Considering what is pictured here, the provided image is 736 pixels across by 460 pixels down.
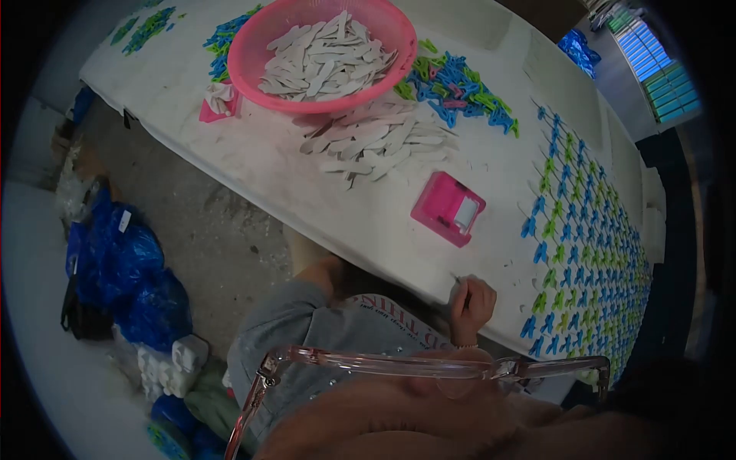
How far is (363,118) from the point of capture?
1.327 ft

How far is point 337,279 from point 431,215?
0.232m

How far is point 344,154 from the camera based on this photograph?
0.394 m

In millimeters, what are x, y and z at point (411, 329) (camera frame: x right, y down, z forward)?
(68, 130, 305)

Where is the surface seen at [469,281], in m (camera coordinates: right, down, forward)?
(0.190, 0.081, 0.384)

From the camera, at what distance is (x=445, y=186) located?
1.269 feet

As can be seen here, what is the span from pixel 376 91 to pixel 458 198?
0.227 metres

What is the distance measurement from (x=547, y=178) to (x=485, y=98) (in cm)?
23.8

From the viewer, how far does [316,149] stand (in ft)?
1.326

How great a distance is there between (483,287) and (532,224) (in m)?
0.197

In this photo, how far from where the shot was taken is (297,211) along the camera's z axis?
408 millimetres

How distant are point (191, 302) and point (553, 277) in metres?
1.750

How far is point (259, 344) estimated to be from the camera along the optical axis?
0.184 m

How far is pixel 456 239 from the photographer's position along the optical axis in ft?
1.294

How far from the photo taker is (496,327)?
1.401 feet

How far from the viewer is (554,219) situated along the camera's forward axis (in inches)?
16.58

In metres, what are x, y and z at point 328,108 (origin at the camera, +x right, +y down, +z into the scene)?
(-0.053, -0.196, 0.323)
